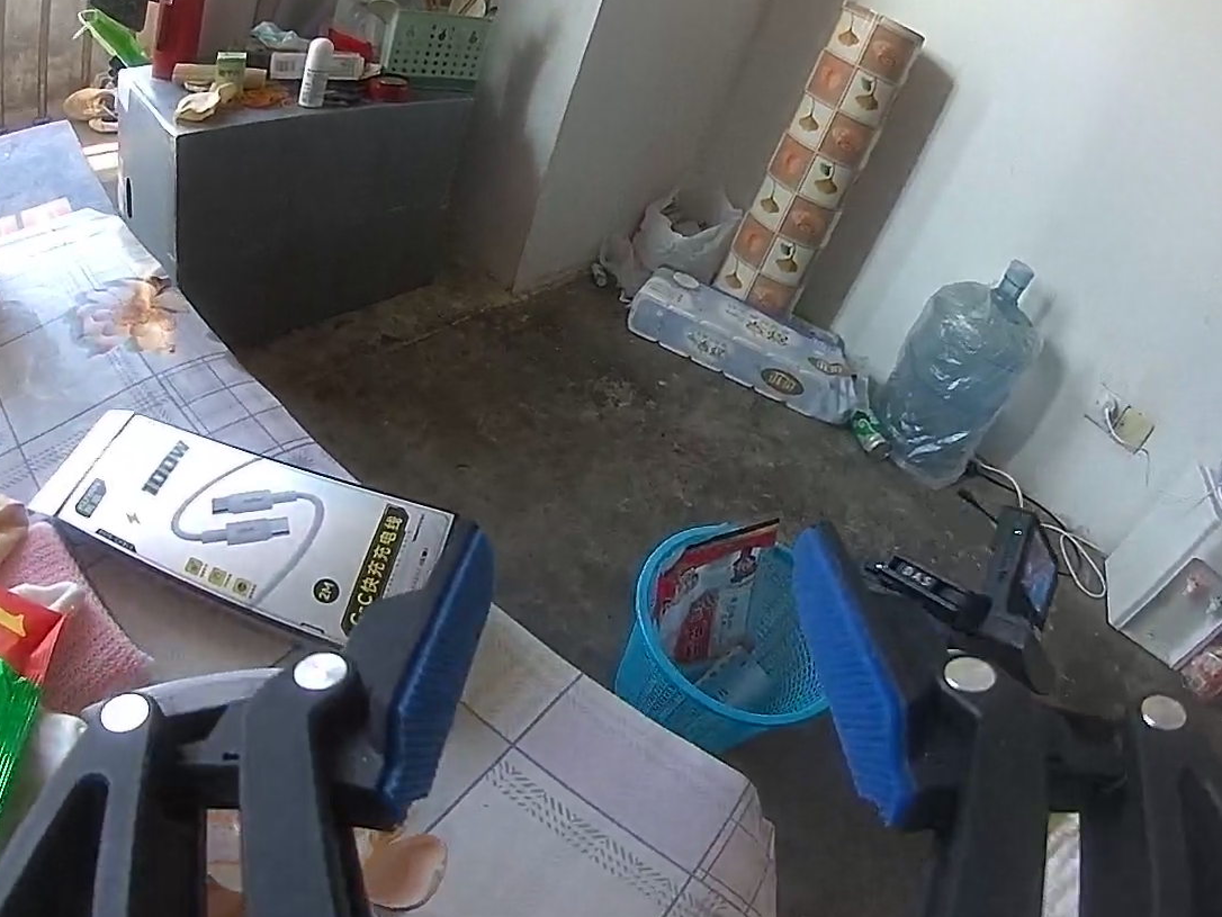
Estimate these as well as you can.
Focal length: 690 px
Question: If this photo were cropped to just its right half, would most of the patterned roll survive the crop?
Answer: yes

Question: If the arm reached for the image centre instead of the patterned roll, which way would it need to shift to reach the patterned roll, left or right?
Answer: right

